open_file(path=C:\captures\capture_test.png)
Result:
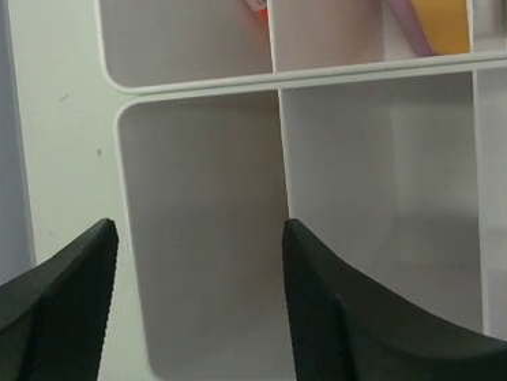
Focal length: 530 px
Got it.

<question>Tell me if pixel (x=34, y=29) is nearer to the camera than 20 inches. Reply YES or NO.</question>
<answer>YES</answer>
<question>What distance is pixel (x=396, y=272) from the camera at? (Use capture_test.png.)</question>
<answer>10.0 inches</answer>
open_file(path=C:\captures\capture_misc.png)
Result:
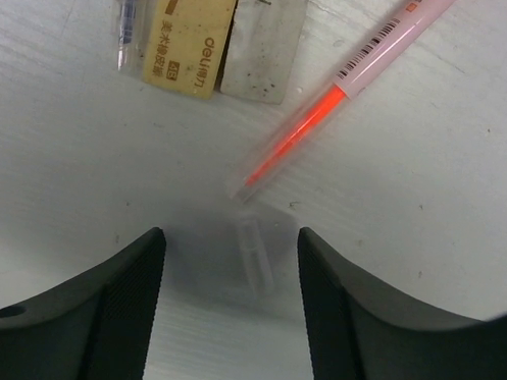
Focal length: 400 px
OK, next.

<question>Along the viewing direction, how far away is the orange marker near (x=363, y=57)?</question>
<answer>5.0 inches</answer>
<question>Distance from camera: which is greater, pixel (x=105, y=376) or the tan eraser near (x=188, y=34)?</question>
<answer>the tan eraser near (x=188, y=34)</answer>
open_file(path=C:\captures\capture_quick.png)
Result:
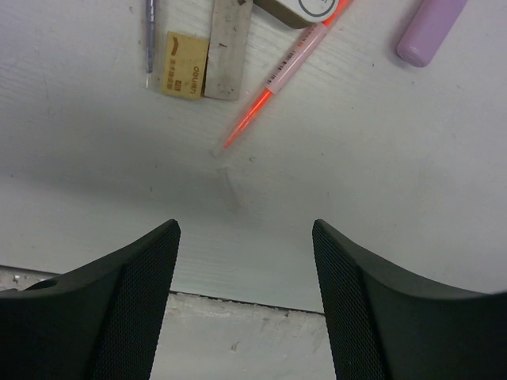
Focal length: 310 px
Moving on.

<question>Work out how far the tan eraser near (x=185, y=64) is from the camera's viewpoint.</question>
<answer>6.6 inches</answer>
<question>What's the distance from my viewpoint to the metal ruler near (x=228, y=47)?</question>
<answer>6.7 inches</answer>
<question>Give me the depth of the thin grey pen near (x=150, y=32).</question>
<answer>6.5 inches</answer>
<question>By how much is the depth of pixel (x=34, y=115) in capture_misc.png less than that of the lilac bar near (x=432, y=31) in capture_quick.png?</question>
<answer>2.2 inches</answer>
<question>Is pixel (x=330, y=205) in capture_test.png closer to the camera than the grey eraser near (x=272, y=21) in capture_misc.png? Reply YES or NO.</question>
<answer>NO</answer>
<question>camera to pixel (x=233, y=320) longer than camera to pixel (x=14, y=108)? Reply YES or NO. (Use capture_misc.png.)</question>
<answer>YES</answer>
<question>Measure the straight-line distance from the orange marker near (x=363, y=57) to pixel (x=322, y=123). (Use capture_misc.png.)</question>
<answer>1.0 inches</answer>
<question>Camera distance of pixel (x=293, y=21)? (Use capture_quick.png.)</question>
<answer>6.6 inches</answer>
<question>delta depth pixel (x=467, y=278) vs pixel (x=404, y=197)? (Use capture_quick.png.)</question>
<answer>2.1 inches</answer>
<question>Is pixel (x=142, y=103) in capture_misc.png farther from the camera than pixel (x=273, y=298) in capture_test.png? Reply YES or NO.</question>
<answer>NO</answer>
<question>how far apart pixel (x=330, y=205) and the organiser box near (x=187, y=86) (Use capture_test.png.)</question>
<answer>2.5 inches</answer>
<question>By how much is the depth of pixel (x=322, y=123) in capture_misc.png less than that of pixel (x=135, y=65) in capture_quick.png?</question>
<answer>1.3 inches</answer>
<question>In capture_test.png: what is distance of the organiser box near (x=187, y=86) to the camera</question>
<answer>6.1 inches</answer>
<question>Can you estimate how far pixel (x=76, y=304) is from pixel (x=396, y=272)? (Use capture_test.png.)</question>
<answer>7.0 inches</answer>
